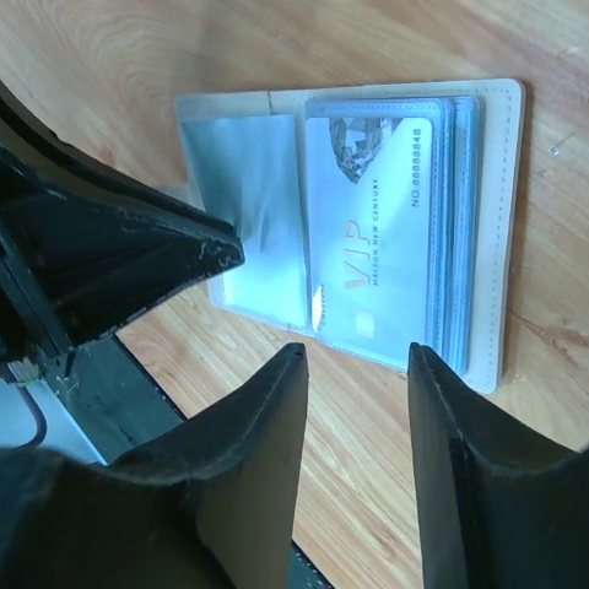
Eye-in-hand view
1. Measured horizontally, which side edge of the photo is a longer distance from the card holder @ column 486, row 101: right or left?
left
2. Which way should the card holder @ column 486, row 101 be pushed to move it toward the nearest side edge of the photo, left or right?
right
